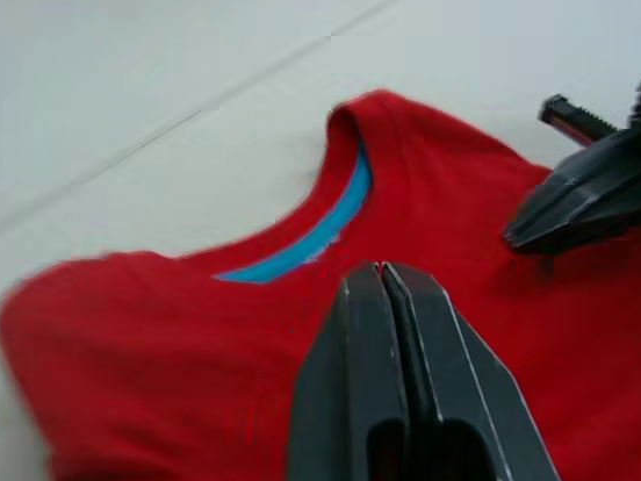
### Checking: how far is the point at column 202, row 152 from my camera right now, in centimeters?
25.1 centimeters

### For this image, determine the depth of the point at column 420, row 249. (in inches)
7.7 inches

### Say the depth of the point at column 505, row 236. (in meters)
0.168 meters

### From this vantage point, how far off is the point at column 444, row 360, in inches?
2.5 inches

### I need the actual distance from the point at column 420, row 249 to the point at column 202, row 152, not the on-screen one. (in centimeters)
13.2 centimeters

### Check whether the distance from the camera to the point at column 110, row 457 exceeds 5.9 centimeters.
Yep

